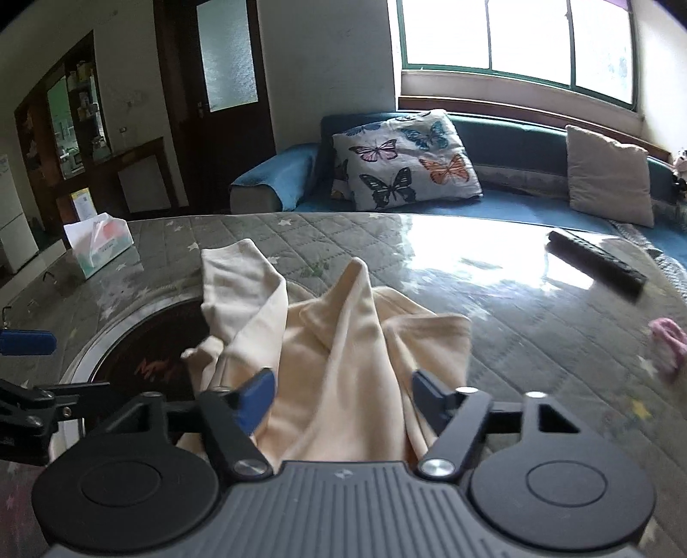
Input: Of the point at (469,303) and the point at (487,169), which is a longer way from the camera?
Output: The point at (487,169).
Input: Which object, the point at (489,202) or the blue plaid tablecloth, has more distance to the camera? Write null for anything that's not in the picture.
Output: null
Input: Find a tissue box. Give the pixel, then the depth in feet. Write null for anything that's not in the picture.
Output: (101,245), 1.4 ft
Input: Is a butterfly cushion in the frame? Return a boolean.
Output: True
Input: Give me the range from the camera to the black remote. Write null for anything that's not in the picture.
Output: 1.0 ft.
